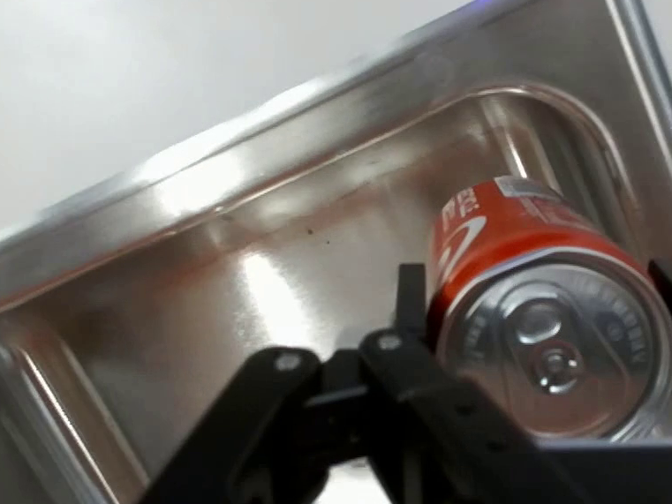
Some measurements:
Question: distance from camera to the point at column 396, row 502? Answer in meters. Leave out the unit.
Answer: 0.114

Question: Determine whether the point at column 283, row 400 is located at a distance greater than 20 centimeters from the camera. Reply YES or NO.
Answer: NO

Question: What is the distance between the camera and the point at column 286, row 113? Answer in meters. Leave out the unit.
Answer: 0.289

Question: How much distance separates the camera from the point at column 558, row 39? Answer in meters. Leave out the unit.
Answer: 0.256

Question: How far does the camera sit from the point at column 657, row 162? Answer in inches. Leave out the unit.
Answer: 10.2

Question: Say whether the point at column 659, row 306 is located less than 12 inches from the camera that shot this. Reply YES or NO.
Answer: YES

